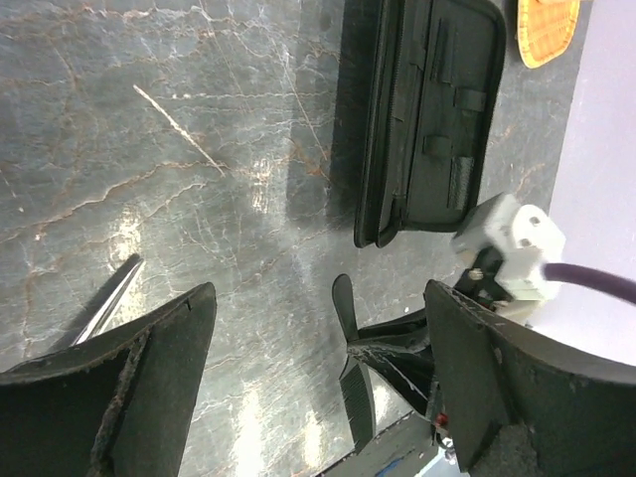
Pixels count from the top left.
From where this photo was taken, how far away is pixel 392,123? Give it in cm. Close to 27cm.
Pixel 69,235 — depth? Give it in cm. Depth: 19cm.
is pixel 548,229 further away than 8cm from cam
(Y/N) Y.
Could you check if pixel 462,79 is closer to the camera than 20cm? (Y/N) N.
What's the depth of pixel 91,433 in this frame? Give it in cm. Somewhere near 7cm.
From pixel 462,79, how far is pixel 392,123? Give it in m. I'd say 0.16m.
